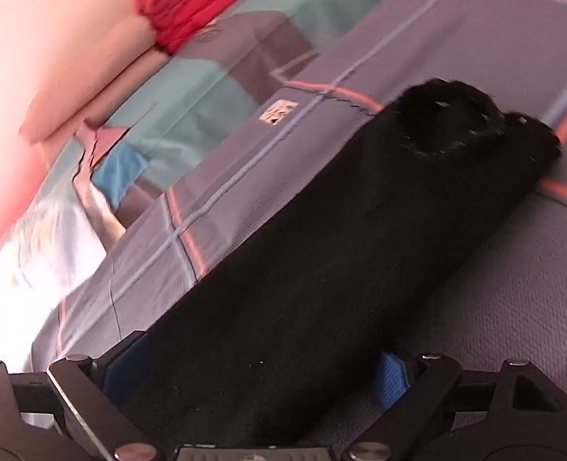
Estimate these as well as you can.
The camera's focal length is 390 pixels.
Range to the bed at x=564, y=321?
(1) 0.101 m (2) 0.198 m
(1) 0.101 m
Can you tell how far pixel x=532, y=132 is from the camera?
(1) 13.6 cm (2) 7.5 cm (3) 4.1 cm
(1) 13.6 cm
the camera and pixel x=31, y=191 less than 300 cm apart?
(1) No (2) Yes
(2) Yes
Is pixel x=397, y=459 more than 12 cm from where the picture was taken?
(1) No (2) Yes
(1) No
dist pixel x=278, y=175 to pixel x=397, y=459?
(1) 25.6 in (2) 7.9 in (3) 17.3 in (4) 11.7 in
(2) 7.9 in
